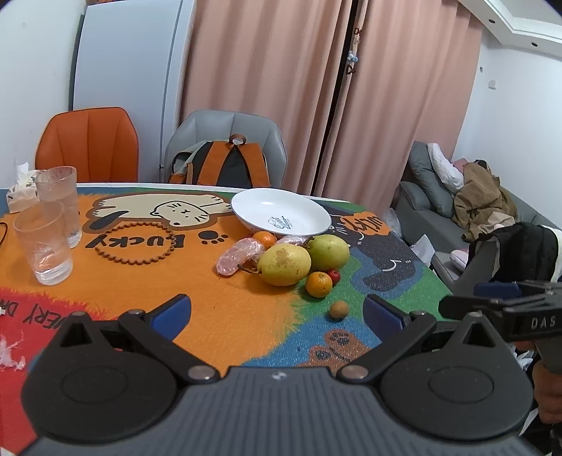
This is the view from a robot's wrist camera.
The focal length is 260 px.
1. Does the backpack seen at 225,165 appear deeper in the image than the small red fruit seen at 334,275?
Yes
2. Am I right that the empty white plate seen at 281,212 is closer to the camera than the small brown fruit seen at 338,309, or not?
No
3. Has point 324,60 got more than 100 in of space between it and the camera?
No
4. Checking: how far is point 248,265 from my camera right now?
About 407 mm
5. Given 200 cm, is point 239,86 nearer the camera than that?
Yes
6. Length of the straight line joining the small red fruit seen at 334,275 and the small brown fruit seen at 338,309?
About 73 mm
